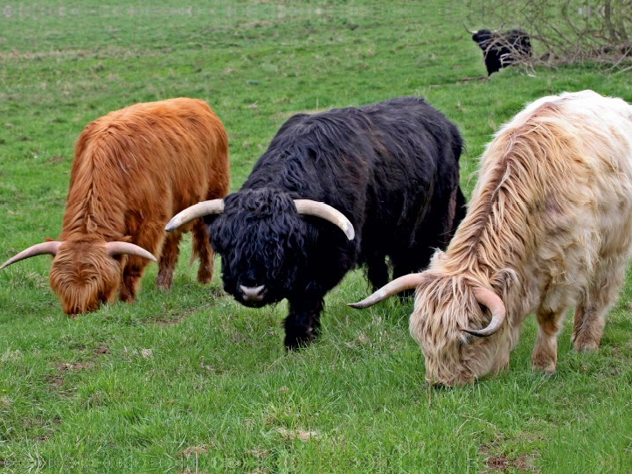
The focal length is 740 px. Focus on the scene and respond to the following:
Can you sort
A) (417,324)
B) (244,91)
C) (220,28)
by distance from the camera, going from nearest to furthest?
(417,324) < (244,91) < (220,28)

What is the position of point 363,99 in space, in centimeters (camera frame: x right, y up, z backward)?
(103, 301, -1607)

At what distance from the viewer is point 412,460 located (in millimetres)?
3663

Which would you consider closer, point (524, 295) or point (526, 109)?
point (524, 295)

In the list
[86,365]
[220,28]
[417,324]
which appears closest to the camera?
[417,324]

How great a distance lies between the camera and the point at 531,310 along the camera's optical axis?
4.70m

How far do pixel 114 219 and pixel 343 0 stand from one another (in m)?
34.8

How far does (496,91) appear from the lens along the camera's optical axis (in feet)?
48.1

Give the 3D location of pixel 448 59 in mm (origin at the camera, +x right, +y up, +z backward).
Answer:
(3619, 4821, -20007)

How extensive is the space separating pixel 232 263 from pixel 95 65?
861 inches

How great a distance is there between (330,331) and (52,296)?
362 centimetres

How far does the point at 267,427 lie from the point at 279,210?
1483 millimetres

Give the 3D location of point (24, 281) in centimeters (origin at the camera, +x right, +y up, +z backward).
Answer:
(-326, -49, -827)

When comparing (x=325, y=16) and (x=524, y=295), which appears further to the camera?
(x=325, y=16)

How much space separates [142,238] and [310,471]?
4567 mm

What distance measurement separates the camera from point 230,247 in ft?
16.2

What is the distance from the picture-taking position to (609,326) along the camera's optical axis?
5.85m

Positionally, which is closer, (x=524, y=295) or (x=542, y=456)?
(x=542, y=456)

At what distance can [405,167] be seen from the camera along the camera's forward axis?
6129mm

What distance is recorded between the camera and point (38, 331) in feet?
20.7

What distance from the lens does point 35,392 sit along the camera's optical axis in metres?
4.93

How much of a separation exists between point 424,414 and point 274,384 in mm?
1055

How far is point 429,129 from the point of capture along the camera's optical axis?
6832mm
